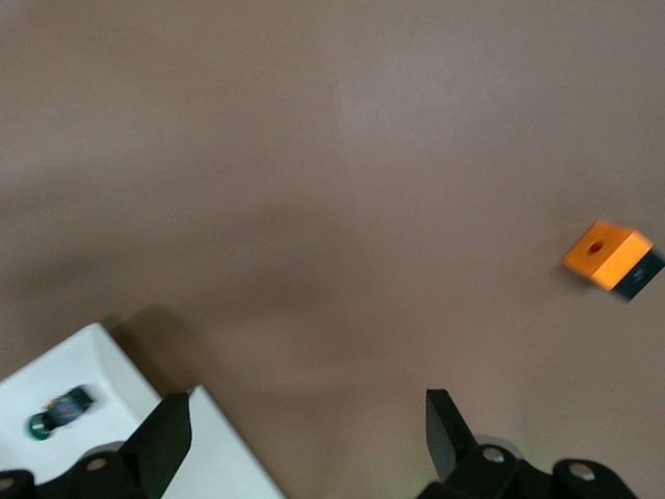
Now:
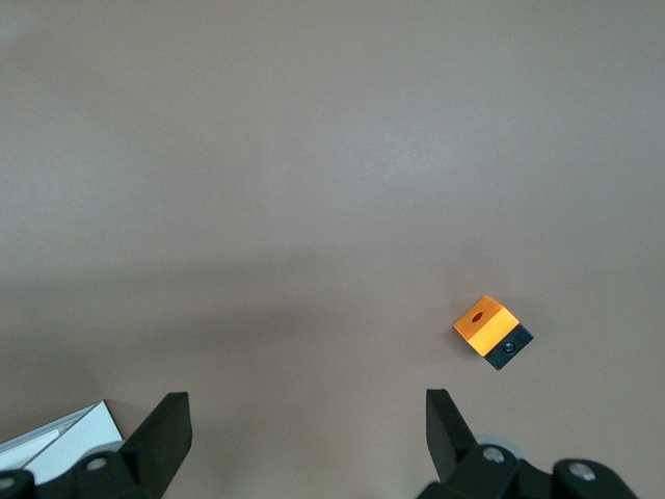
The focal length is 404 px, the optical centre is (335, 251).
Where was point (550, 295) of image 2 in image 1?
out of view
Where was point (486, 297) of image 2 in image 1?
[600, 224]
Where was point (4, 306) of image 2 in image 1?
[80, 300]
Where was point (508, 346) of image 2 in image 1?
[637, 277]
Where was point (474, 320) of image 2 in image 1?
[591, 252]
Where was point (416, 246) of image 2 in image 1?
[516, 179]
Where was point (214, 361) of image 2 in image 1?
[306, 329]
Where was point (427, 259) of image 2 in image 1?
[530, 191]
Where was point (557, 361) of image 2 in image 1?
out of view
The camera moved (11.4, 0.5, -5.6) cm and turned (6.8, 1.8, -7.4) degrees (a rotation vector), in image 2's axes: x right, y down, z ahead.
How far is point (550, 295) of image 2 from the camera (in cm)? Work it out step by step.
Same point in image 1: out of view, so can't triangulate
Estimated depth ≈ 62.8 cm
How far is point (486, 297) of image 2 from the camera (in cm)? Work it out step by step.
Same point in image 1: (600, 224)
Lens distortion: small
With the camera's turn undone = (600, 224) rotated by (-6.8, -1.8, 7.4) degrees = (581, 305)
Shift in x = 581 − 486 = 95 px
Pixels from centre = 581 − 335 = 246 px
Depth = (focal length × move right − pixels from centre × move ahead) / shift = (404 × 11.4 − 246 × (-5.6)) / 95 = (4605.6 − (-1377.6)) / 95 = 5983.2 / 95 = 63.0 cm
